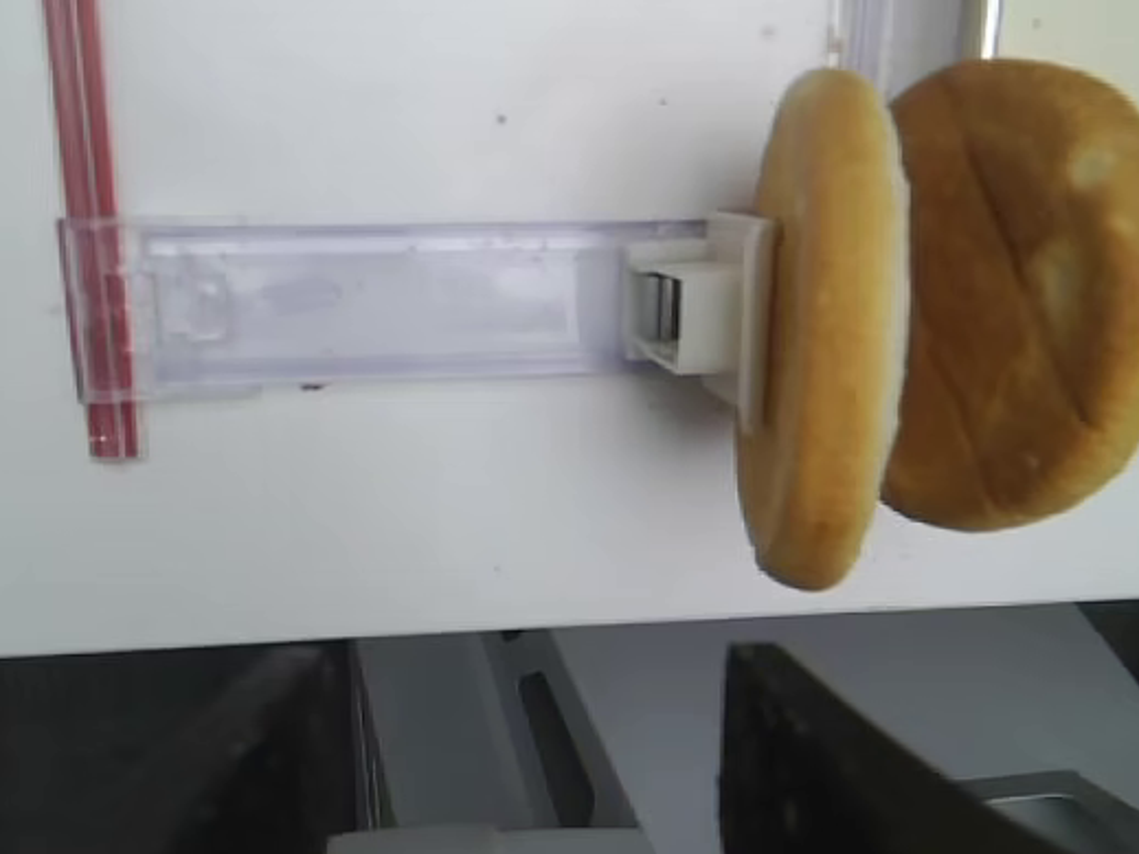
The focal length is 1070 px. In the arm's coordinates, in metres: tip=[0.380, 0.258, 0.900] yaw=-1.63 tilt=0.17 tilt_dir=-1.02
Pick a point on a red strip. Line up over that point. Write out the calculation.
Red strip: pixel (106, 312)
Spot straight below the gripper: (436, 436)
Gap right in the image ≈ -0.070 m
Gap up in the image ≈ 0.031 m
Image right, in the arm's axes = (cos(yaw), sin(yaw)) = (cos(-1.63), sin(-1.63)) = (-0.059, -0.998)
Image up, in the arm's axes = (-sin(yaw), cos(yaw)) = (0.998, -0.059)
Move = gap right * image right + gap up * image up = -0.070 * (-0.059, -0.998) + 0.031 * (0.998, -0.059) = (0.035, 0.068) m
Goal = tip + move = (0.380, 0.258) + (0.035, 0.068) = (0.415, 0.326) m
Length of the move = sqrt(0.035^2 + 0.068^2) = 0.076 m
Lined up before the move (within 0.02 m)? 0.076 >= 0.02, so no
